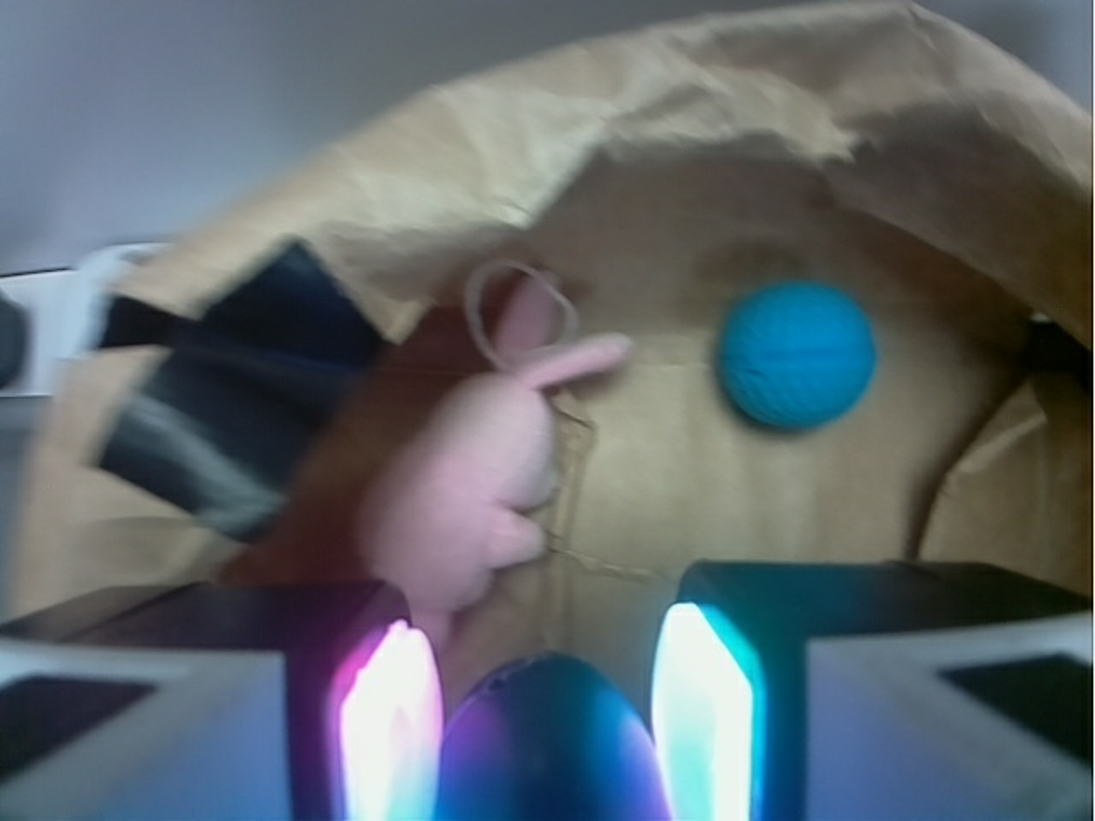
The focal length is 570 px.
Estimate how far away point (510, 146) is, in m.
0.080
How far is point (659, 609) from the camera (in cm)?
16.6
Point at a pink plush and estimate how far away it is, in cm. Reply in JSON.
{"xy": [442, 522], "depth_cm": 13.8}
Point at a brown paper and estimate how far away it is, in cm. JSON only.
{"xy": [858, 146], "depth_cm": 9.3}
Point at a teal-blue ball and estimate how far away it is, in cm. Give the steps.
Position in the image: (796, 346)
Edges: (719, 355), (875, 355)
Apparent size = 875 - 719 = 156 px
Actual size: about 3.8 cm
Distance from the camera = focal length * actual size / apparent size = 570 * 3.8 / 156 = 13.9 cm
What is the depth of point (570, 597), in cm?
16.7
